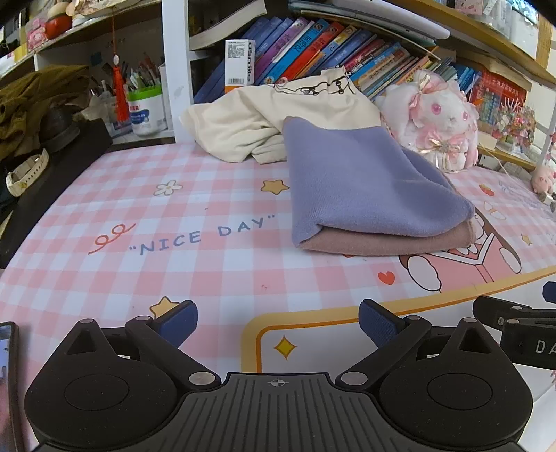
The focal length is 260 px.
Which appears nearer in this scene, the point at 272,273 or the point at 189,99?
the point at 272,273

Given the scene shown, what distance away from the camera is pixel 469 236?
0.228m

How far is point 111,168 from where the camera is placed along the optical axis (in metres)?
0.375

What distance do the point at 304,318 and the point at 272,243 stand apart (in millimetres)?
85

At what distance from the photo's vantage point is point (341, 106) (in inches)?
15.69

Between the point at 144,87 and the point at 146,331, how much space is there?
61.2 cm

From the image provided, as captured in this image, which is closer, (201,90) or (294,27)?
(294,27)

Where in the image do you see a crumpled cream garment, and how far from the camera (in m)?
(249,119), 0.388 m

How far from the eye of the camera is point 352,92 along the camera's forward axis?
0.419 metres

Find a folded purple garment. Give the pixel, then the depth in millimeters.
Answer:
(361,180), 254 millimeters

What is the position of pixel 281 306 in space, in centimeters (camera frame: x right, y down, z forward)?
(0.2, 5.1, 19.6)

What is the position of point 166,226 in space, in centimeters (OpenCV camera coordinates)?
(-12.1, -1.5, 26.2)

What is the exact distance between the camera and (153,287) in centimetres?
20.2

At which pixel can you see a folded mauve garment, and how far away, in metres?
(392,241), 0.228 metres

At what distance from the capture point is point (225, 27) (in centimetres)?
33.4

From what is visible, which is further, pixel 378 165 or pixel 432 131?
pixel 432 131

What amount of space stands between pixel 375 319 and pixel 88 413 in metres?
0.120

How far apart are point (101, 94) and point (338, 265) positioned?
718mm

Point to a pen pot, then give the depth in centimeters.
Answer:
[145,104], 43.0 centimeters

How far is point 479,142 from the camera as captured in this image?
0.455m

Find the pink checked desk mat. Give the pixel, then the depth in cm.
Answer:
[194, 208], 28.6 cm

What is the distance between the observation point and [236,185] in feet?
1.066
